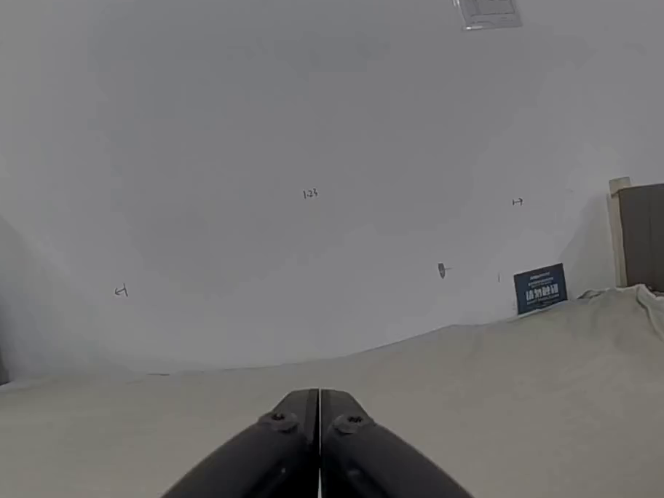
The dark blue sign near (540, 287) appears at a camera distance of 114.6 cm.
